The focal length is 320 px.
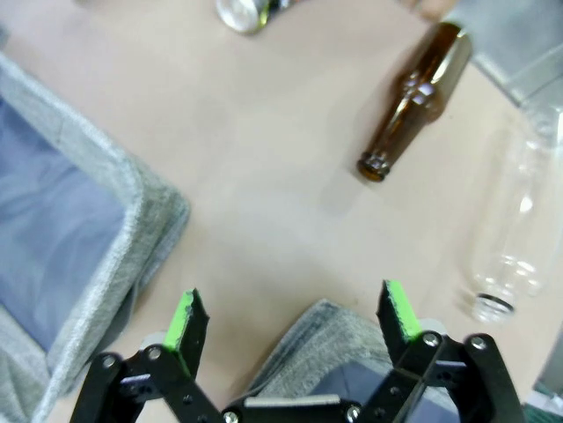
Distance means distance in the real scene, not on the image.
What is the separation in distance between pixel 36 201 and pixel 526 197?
0.496 metres

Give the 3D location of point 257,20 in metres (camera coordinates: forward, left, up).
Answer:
(0.261, 0.027, 0.185)

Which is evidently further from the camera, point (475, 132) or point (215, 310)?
point (475, 132)

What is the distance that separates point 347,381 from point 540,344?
0.836ft

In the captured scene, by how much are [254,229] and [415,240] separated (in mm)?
139

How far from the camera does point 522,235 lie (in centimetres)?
28.3

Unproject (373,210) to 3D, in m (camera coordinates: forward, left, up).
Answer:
(0.262, -0.074, 0.006)

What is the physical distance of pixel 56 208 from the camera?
22.1 cm

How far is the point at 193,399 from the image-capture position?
0.239ft

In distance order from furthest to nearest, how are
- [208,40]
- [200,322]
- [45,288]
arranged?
[208,40]
[45,288]
[200,322]

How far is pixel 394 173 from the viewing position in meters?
0.269

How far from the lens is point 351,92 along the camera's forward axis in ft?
0.895

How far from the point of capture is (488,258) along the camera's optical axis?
0.273 m

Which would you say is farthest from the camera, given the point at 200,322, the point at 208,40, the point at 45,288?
the point at 208,40

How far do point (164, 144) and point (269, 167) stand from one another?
8.8 cm

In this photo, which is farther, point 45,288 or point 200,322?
point 45,288

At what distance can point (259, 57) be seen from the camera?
26.3 cm

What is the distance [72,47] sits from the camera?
0.781 ft

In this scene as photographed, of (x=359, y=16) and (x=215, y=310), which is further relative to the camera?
(x=359, y=16)

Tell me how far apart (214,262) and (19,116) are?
24.5 cm

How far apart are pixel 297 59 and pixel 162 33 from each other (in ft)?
0.433

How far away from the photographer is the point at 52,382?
0.132m

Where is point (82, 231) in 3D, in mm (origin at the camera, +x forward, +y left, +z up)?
(221, 164, -11)
